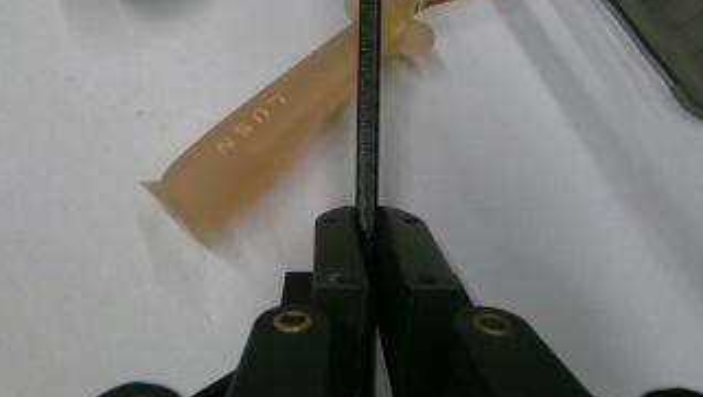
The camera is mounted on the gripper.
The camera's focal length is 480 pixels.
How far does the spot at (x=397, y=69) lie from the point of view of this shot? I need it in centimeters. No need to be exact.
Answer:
Close to 13 centimeters.
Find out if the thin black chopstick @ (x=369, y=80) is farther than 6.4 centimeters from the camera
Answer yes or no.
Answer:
Yes
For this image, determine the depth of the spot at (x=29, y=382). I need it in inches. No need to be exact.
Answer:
It's 4 inches away.
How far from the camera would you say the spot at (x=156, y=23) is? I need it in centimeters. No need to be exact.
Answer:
The spot at (x=156, y=23) sits about 13 centimeters away.
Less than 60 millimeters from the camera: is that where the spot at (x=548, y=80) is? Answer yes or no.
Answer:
No
